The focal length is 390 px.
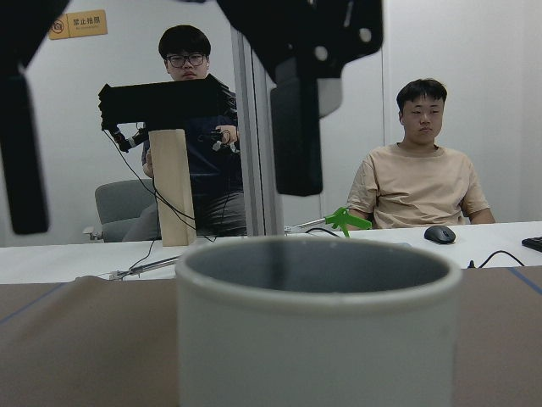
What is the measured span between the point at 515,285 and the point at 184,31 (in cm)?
149.8

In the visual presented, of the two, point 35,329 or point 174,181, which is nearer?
point 35,329

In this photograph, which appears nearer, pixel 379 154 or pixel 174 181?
pixel 174 181

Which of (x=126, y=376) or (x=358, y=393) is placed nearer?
(x=358, y=393)

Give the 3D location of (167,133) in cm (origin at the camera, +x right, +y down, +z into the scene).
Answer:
(-34.4, -22.5, 128.5)

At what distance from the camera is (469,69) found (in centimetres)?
239.0

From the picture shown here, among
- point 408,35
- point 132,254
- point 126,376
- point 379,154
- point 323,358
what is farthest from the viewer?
point 408,35

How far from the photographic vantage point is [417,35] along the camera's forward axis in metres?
2.369

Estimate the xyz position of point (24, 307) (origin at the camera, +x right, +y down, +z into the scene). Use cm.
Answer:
(-40.5, 17.2, 64.0)

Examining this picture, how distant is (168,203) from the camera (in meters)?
1.320

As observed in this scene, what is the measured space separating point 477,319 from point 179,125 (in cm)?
105.1

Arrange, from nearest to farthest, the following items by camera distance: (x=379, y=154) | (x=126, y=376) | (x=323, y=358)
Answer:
(x=323, y=358) < (x=126, y=376) < (x=379, y=154)

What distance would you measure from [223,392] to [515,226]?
4.660 feet

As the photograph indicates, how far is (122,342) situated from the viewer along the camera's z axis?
501mm

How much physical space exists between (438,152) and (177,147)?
1128 millimetres

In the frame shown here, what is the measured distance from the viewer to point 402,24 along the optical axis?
2.363 metres

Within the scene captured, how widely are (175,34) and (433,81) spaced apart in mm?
1078

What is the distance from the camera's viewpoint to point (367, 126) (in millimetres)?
2484

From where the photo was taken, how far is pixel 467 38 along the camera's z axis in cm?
235.8

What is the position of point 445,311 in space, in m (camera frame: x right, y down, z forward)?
(0.044, 0.028, 0.100)

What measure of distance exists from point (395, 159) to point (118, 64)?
1871mm

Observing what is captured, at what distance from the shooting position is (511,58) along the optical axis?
7.767 feet

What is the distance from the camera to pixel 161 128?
4.213ft
